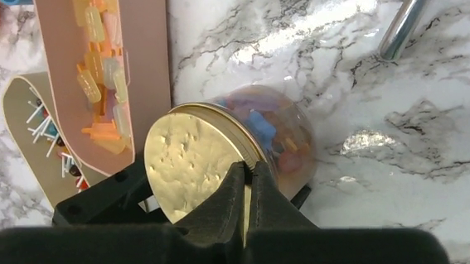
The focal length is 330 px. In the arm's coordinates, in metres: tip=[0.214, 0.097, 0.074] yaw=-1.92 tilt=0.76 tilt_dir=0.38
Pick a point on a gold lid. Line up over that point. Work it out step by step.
Gold lid: at (193, 144)
Where the gripper would land: (281, 150)
Gap right in the picture: about -0.034 m
Gap up in the picture: about 0.006 m
Picture right, in the arm's axes = (cos(yaw), sin(yaw)) = (cos(-1.92), sin(-1.92)) = (-0.342, -0.940)
Picture up, in the arm's axes = (-sin(yaw), cos(yaw)) = (0.940, -0.342)
Move = gap right * picture right + gap up * picture up = -0.034 * (-0.342, -0.940) + 0.006 * (0.940, -0.342) = (0.017, 0.030) m
New position = tip + move = (0.214, 0.097) + (0.017, 0.030) = (0.231, 0.127) m
Length of the move = sqrt(0.017^2 + 0.030^2) = 0.034 m
Lined up already (within 0.02 m)? 0.034 >= 0.02, so no
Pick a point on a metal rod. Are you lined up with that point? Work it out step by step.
Metal rod: at (401, 28)
Where the gripper would land: (281, 150)
Gap right in the picture: about 0.049 m
Gap up in the picture: about 0.061 m
Picture right, in the arm's axes = (cos(yaw), sin(yaw)) = (cos(-1.92), sin(-1.92)) = (-0.342, -0.940)
Picture up, in the arm's axes = (-sin(yaw), cos(yaw)) = (0.940, -0.342)
Move = gap right * picture right + gap up * picture up = 0.049 * (-0.342, -0.940) + 0.061 * (0.940, -0.342) = (0.041, -0.067) m
New position = tip + move = (0.214, 0.097) + (0.041, -0.067) = (0.255, 0.030) m
Length of the move = sqrt(0.041^2 + (-0.067)^2) = 0.079 m
Lined up (within 0.02 m)? 0.079 >= 0.02, so no
